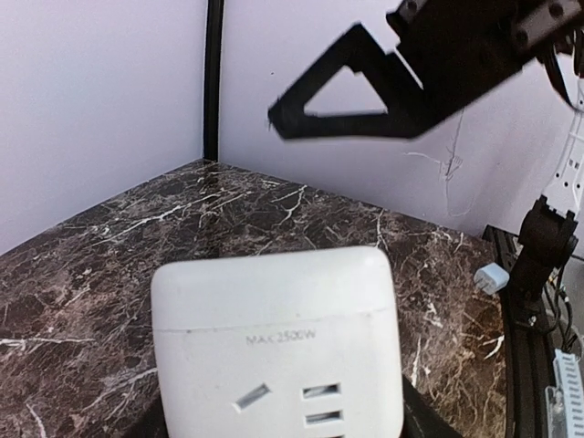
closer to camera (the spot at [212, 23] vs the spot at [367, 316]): the spot at [367, 316]
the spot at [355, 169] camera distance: 27.3 inches
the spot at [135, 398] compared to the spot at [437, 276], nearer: the spot at [135, 398]
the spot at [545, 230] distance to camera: 12.5 inches
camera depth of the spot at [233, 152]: 32.9 inches
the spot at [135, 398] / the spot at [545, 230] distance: 20.2 inches
